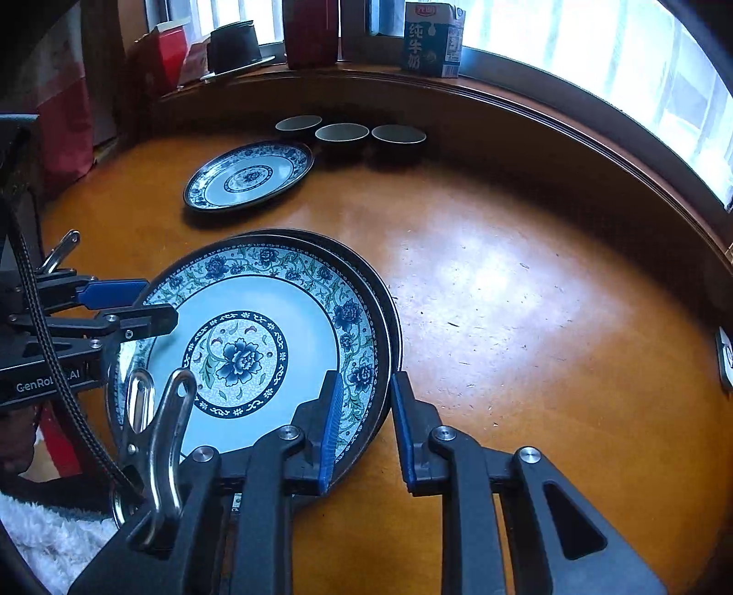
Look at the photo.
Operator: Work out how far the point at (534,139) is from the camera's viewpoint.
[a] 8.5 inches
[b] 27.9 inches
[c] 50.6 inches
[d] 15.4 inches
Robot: a
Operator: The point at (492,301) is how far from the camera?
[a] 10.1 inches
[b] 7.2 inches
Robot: b
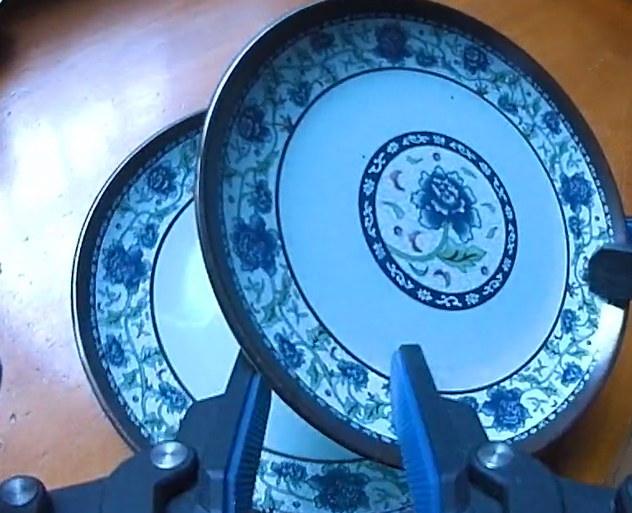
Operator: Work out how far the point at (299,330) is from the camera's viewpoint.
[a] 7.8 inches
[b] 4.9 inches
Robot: b
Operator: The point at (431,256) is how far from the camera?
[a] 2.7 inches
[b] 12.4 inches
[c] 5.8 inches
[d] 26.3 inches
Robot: c
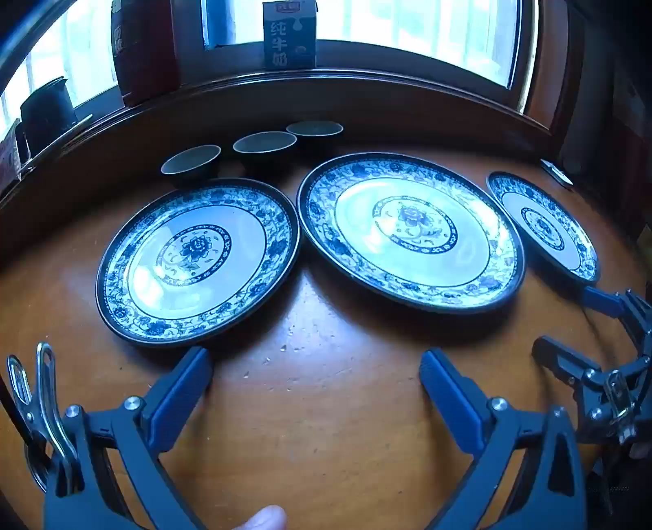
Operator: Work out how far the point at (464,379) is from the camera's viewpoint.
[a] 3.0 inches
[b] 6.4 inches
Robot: a
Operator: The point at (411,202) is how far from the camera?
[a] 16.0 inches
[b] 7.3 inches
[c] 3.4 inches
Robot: b
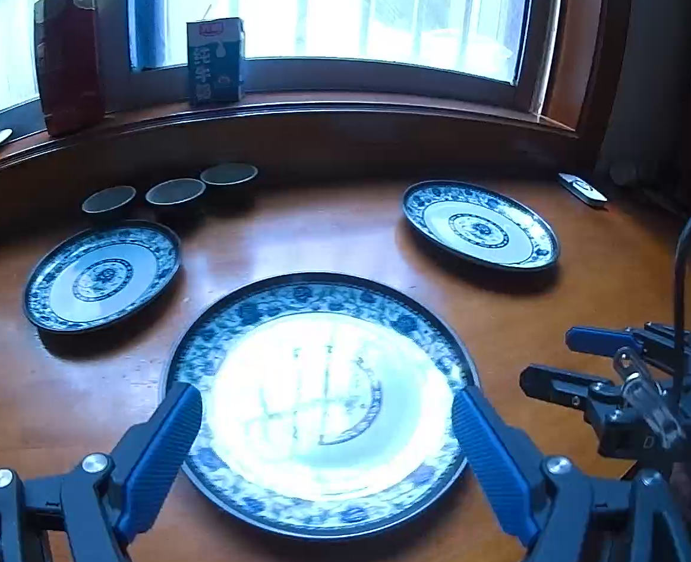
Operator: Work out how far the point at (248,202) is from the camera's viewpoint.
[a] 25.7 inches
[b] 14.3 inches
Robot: b
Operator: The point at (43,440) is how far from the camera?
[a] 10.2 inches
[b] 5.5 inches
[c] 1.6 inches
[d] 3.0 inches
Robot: b
